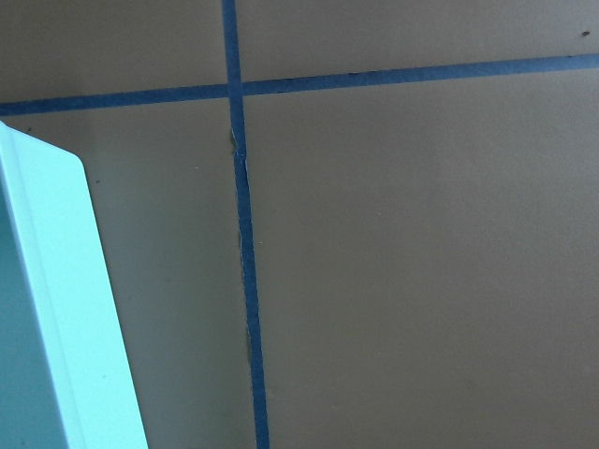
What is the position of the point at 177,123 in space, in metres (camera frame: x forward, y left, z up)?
(0.322, 0.092, 0.074)

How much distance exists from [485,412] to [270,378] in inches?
6.44

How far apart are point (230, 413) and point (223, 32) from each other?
287 millimetres

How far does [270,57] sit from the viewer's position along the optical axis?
0.319 metres

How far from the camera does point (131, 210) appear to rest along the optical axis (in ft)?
1.070

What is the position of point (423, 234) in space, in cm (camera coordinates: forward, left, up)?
(32.1, -9.1, -0.8)

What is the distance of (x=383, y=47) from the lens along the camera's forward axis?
316 millimetres

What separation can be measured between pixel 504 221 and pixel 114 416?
0.305 metres

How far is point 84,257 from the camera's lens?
0.962 feet

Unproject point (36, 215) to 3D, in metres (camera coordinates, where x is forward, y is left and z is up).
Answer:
(0.242, 0.148, 0.004)

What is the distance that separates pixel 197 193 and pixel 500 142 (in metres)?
0.226

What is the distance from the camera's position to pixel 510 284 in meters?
0.321

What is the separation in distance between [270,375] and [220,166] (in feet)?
0.535

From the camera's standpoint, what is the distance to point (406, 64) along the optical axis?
31.6 cm

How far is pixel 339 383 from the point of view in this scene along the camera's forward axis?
32.8 cm

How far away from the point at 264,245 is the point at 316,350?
8.9cm

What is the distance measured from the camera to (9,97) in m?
0.325

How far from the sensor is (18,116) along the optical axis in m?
0.325
